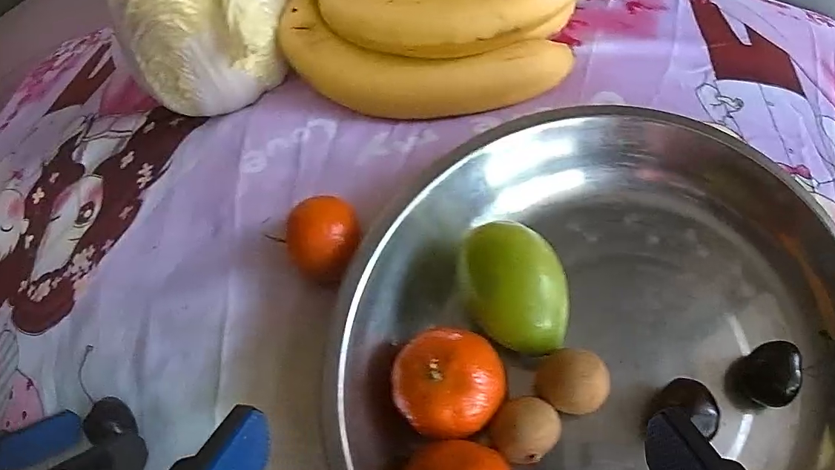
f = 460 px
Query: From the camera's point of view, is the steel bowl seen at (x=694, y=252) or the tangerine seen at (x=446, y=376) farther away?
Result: the steel bowl
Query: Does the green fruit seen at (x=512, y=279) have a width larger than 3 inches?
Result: no
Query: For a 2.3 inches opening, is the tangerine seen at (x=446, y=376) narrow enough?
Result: yes
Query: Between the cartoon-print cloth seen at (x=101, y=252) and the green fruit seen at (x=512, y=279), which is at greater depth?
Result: the cartoon-print cloth
